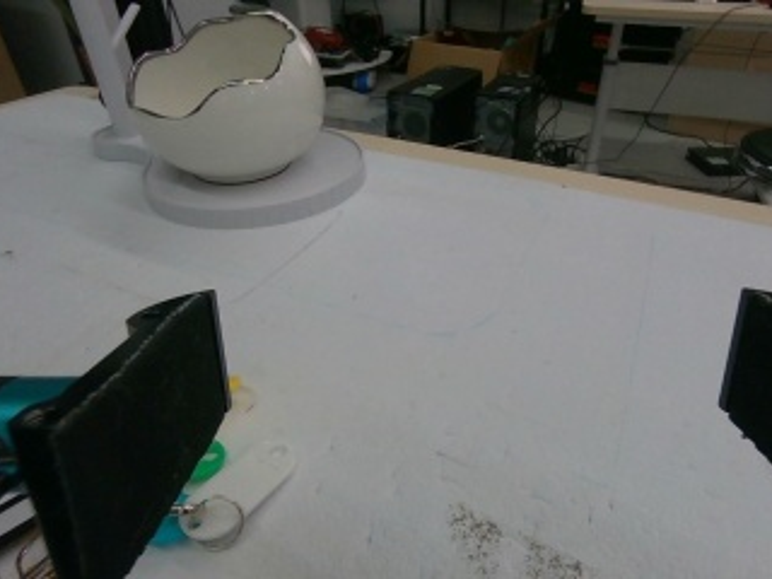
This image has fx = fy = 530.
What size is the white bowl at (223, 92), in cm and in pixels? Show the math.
Real size ≈ 12.3 cm
Edge pixels: (150, 147), (312, 56)
Size in pixels = √((312 − 150)² + (147 − 56)²) = 186 px
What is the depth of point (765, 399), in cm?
8.3
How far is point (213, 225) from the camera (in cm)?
34.9
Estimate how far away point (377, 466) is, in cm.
20.3
